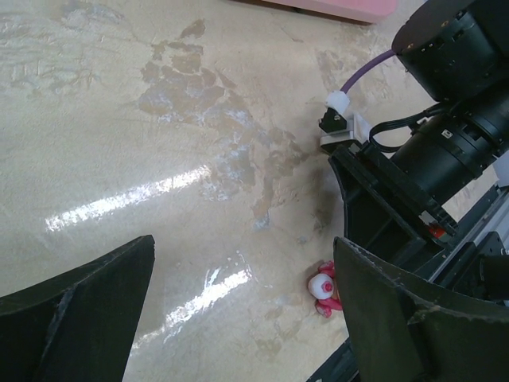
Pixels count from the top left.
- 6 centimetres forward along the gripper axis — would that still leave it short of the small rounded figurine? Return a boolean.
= False
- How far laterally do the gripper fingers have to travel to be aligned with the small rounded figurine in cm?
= 6.4 right
